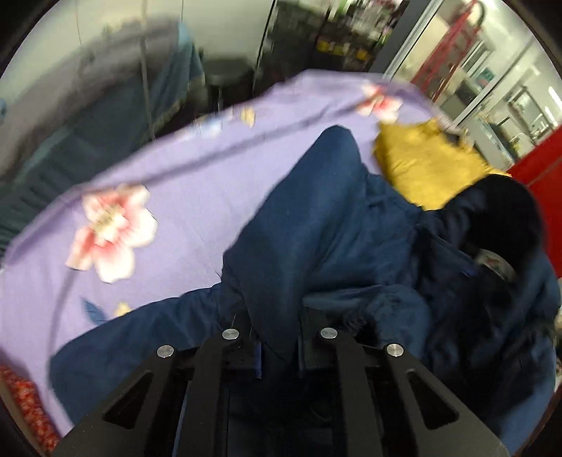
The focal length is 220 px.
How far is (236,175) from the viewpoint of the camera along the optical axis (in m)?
0.317

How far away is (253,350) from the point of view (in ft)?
0.232

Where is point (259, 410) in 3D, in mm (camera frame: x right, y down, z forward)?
(-11, 88, 82)

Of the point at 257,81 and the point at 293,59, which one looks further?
the point at 257,81

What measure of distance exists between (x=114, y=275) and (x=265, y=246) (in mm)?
231

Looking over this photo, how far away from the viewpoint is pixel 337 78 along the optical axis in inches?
16.61

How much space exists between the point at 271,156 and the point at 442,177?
344mm

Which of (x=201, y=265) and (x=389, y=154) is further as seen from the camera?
(x=389, y=154)

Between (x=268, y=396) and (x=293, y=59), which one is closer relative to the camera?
(x=268, y=396)

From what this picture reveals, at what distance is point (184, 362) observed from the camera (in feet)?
0.202

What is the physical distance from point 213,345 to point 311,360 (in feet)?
0.114

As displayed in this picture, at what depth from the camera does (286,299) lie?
91 mm

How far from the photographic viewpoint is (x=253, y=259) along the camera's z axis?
10.5 centimetres

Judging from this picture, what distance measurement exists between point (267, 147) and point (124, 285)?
31.5 cm

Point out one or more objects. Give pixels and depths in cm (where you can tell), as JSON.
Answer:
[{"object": "red patterned folded cloth", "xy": [25, 404]}, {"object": "large navy blue garment", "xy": [316, 218], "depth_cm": 11.3}, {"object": "lilac flowered sheet", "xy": [183, 176], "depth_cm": 30.4}]

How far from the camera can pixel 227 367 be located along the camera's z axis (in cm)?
6.2

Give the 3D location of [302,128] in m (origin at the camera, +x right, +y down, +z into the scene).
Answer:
(0.044, -0.217, 0.393)

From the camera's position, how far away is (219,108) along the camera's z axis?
3.606ft
